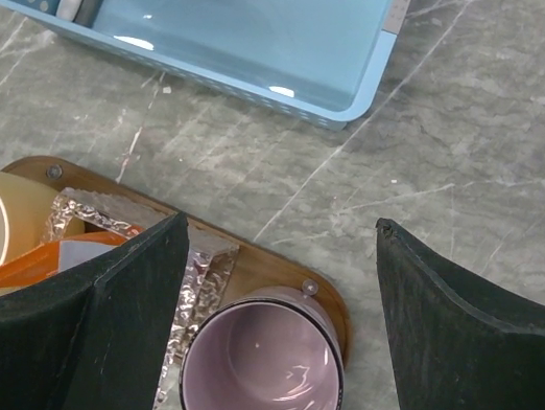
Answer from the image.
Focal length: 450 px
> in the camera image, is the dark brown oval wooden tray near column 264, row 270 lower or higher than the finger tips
lower
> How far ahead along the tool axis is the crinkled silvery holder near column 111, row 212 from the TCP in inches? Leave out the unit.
2.8
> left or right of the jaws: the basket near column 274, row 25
left
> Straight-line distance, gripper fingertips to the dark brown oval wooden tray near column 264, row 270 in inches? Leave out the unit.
7.5
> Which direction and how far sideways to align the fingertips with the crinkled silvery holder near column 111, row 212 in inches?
4.1 to the left
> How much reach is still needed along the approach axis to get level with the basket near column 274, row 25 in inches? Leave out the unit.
10.0
